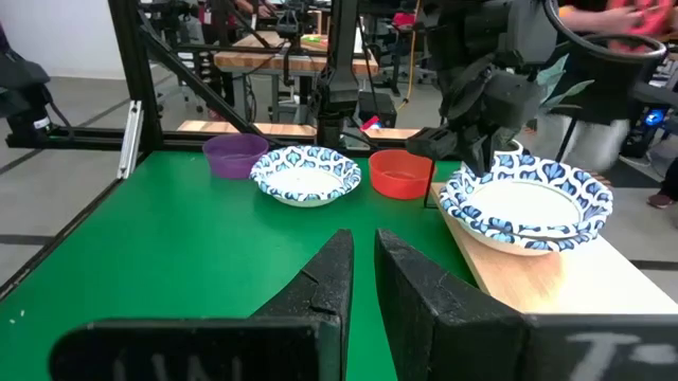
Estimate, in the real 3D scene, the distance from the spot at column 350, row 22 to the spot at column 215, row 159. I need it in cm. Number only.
33.8
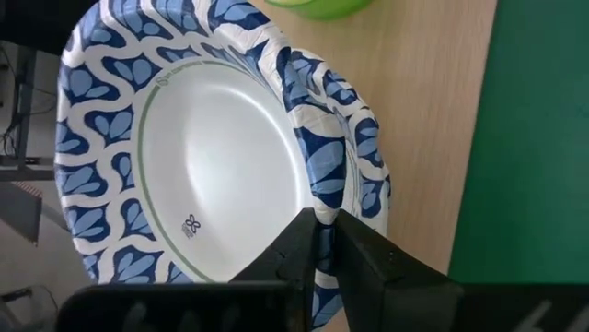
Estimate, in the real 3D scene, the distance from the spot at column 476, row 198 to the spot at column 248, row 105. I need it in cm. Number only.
17.7
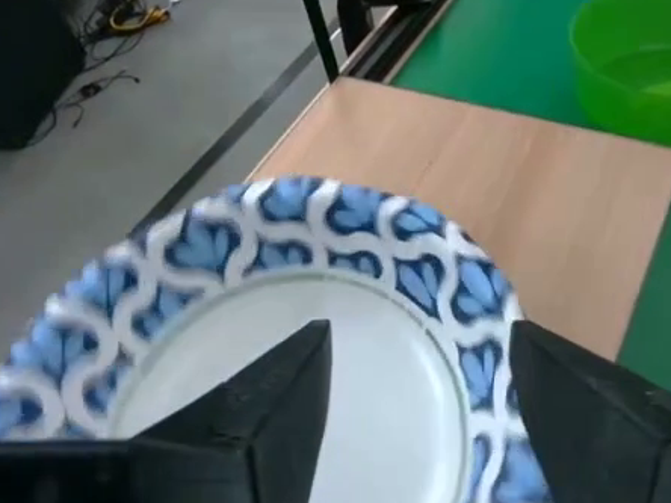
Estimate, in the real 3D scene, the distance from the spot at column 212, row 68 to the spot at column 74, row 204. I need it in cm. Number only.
77.8
